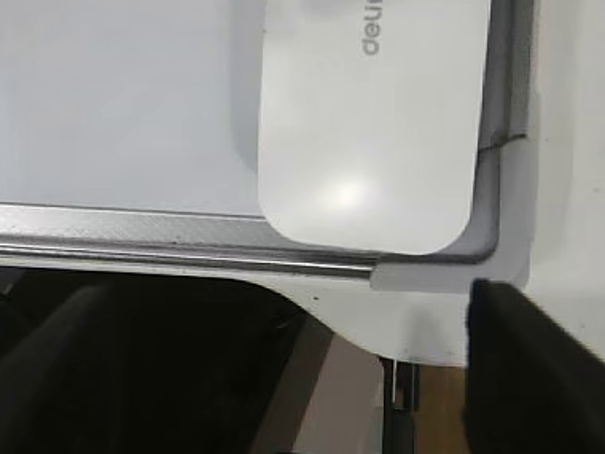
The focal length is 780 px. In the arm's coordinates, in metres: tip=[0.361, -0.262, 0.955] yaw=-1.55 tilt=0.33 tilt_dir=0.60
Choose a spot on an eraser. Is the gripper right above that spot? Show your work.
Eraser: pixel (373, 58)
Where the gripper would land: (349, 206)
Error right in the picture ≈ 0.006 m
Error up in the picture ≈ 0.042 m
Picture right, in the arm's axes = (cos(yaw), sin(yaw)) = (cos(-1.55), sin(-1.55)) = (0.021, -1.000)
Picture up, in the arm's axes = (-sin(yaw), cos(yaw)) = (1.000, 0.021)
Move = error right · picture right + error up · picture up = 0.006 · (0.021, -1.000) + 0.042 · (1.000, 0.021) = (0.042, -0.005) m
Goal = tip + move = (0.361, -0.262) + (0.042, -0.005) = (0.403, -0.267) m
Distance to move = √(0.042² + (-0.005)²) = 0.042 m
Lined up (within 0.02 m)? 0.042 ≥ 0.02, so no
